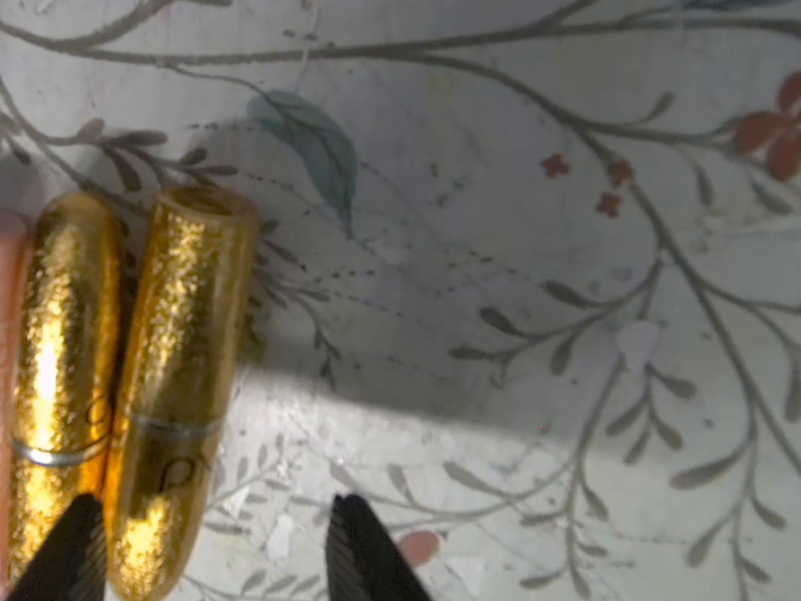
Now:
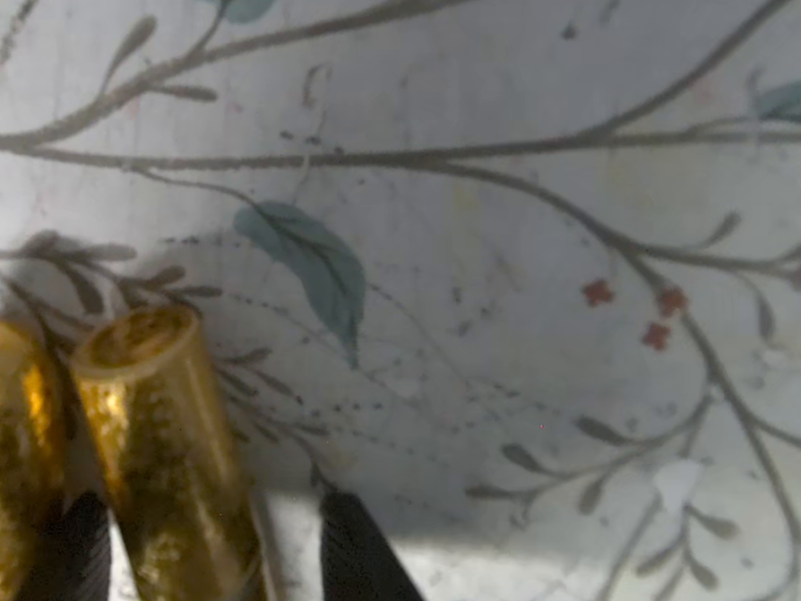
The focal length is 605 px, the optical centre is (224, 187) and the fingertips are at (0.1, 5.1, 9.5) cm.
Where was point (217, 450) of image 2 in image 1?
[242, 306]
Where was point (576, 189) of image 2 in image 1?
[531, 73]
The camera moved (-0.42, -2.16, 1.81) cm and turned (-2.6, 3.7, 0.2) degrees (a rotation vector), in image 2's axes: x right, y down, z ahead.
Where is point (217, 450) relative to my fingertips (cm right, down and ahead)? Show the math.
Match in image 1: (242, 306)
Lens distortion: small
With the camera's turn undone = (242, 306) rotated by (2.6, -3.7, -0.2) degrees = (203, 278)
Parallax in y = 278 - 450 = -172 px
Pixels from centre = 278 - 187 = 91 px
Depth = (focal length * move down - pixels from centre * move ahead) / parallax = (605 * (-2.16) - 91 * 1.81) / (-172) = (-1306.8 - 164.71) / (-172) = -1471.51 / (-172) = 8.6 cm
Right of the camera ~ -0.1 cm
Down from the camera ~ 3.5 cm
Offset = (right, down, depth) - fingertips = (-0.1, 3.5, 8.6) - (0.1, 5.1, 9.5) = (-0.2, -1.6, -0.9) cm
Would the fingertips close on that exact spot? no
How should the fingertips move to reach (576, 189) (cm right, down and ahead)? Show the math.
Match in image 1: (531, 73)
Lens distortion: small
With the camera's turn undone = (531, 73) rotated by (2.6, -3.7, -0.2) degrees = (486, 47)
Parallax in y = 47 - 189 = -142 px
Pixels from centre = 47 - 187 = -140 px
Depth = (focal length * move down - pixels from centre * move ahead) / parallax = (605 * (-2.16) - (-140) * 1.81) / (-142) = (-1306.8 - (-253.4)) / (-142) = -1053.4 / (-142) = 7.4 cm
Right of the camera = (x - centre x) * depth / focal length = (576 - 224) * 7.4 / 605 = 4.3 cm
Down from the camera = (y - centre y) * depth / focal length = (189 - 187) * 7.4 / 605 = 0.0 cm
Offset = (right, down, depth) - fingertips = (4.3, 0.0, 7.4) - (0.1, 5.1, 9.5) = (4.2, -5.1, -2.1) cm
Would the fingertips close on that exact spot? no
